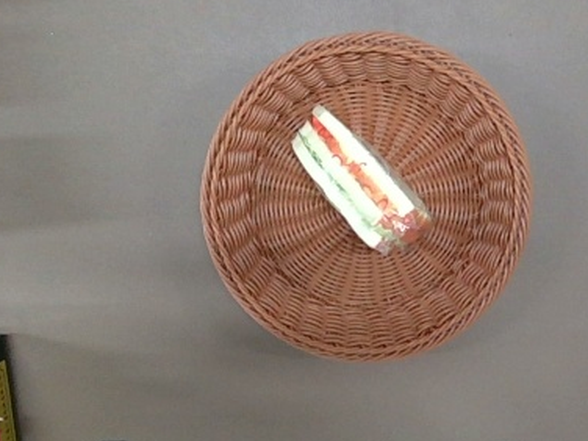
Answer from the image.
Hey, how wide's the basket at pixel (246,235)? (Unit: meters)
My estimate is 0.292 meters.
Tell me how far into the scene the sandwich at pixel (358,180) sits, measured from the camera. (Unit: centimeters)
About 48.4 centimeters from the camera.
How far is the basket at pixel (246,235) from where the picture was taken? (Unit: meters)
The camera is 0.572 meters from the basket at pixel (246,235).
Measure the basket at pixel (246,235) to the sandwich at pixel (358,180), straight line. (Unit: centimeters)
About 14.4 centimeters apart.
